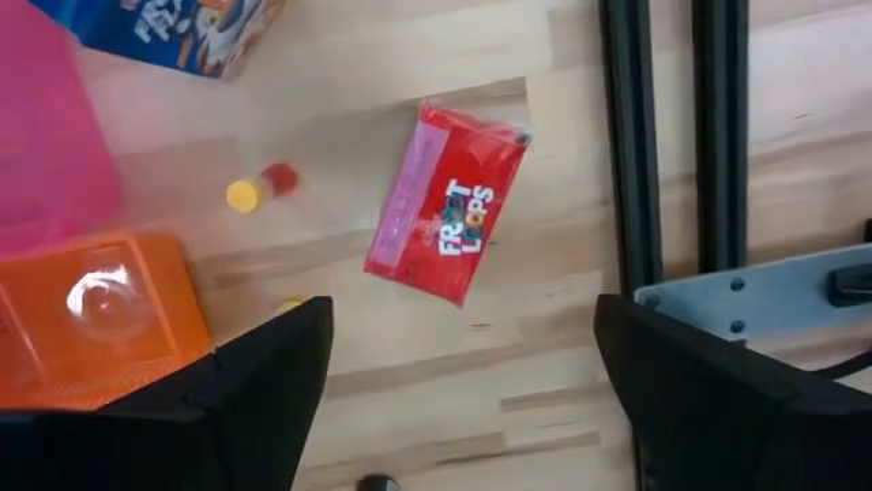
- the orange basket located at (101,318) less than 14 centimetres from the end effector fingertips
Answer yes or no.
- No.
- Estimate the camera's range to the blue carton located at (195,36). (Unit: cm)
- 19.8 centimetres.
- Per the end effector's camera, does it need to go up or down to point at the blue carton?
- Up.
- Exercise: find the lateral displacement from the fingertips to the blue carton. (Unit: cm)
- 11.9 centimetres left.
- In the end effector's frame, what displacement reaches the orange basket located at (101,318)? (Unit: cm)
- 24.0 centimetres left, 9.8 centimetres down, 16.9 centimetres forward.
